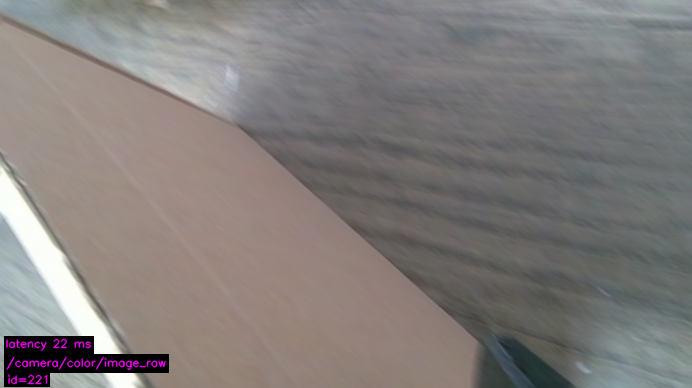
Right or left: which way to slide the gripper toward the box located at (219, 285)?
left
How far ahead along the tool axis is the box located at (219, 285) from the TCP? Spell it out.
one centimetre
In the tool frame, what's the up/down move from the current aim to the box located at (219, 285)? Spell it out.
up: one centimetre
